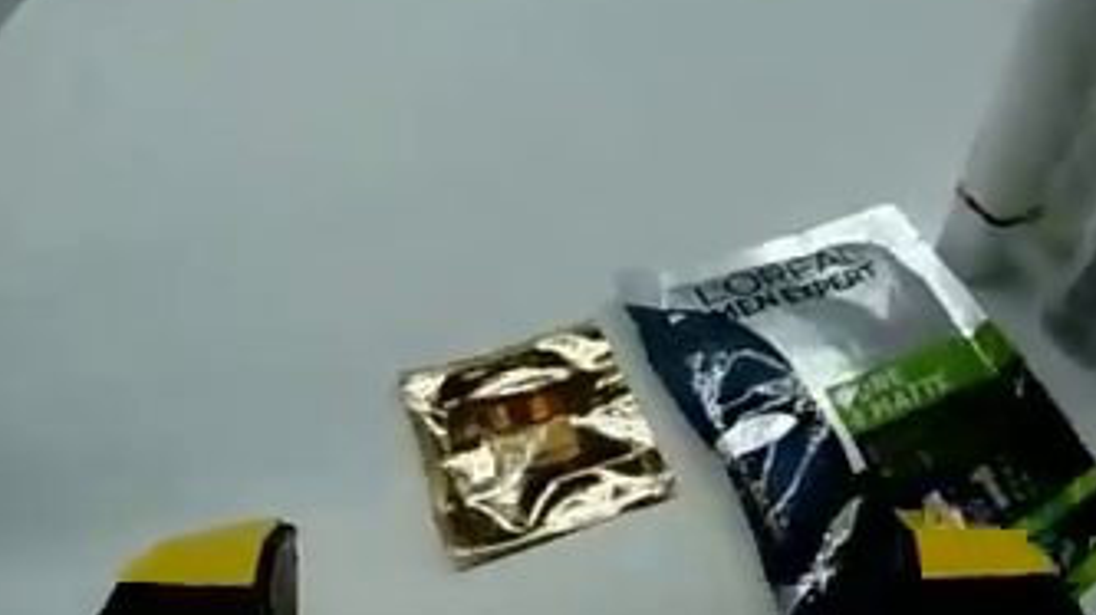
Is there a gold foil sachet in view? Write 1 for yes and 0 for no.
1
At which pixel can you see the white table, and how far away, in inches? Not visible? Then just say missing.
<436, 50>, 13.5 inches
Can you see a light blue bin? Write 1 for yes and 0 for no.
0
